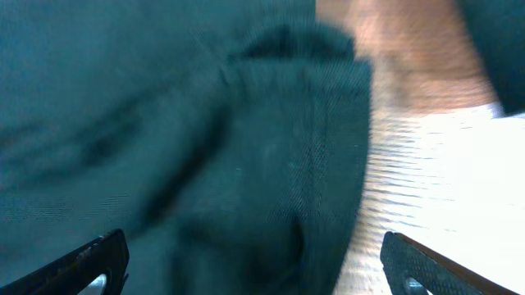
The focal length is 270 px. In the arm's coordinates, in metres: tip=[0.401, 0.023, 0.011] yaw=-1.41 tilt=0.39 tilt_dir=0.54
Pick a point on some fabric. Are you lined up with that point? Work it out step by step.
Fabric: pixel (184, 110)
Going straight down, the gripper lands at: (268, 220)
Offset right in the picture: about -0.044 m
Offset up in the picture: about 0.050 m
Picture right, in the arm's axes = (cos(yaw), sin(yaw)) = (cos(-1.41), sin(-1.41)) = (0.160, -0.987)
Picture up, in the arm's axes = (-sin(yaw), cos(yaw)) = (0.987, 0.160)
Move = offset right * picture right + offset up * picture up = -0.044 * (0.160, -0.987) + 0.050 * (0.987, 0.160) = (0.042, 0.051) m
New position = tip + move = (0.401, 0.023) + (0.042, 0.051) = (0.443, 0.074) m
Length of the move = sqrt(0.042^2 + 0.051^2) = 0.066 m
Lined up (within 0.02 m)? 0.066 >= 0.02, so no
